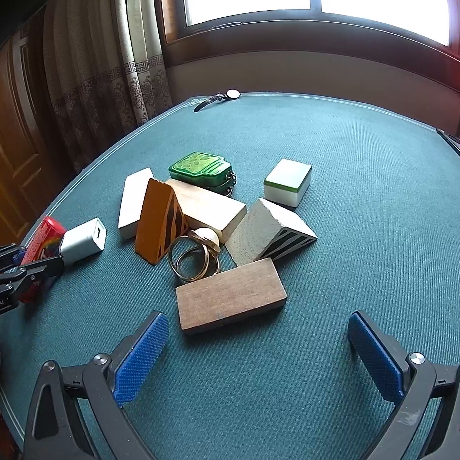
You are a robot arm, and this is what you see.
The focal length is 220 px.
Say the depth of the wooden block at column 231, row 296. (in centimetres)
11.5 cm

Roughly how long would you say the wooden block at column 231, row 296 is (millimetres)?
59 mm

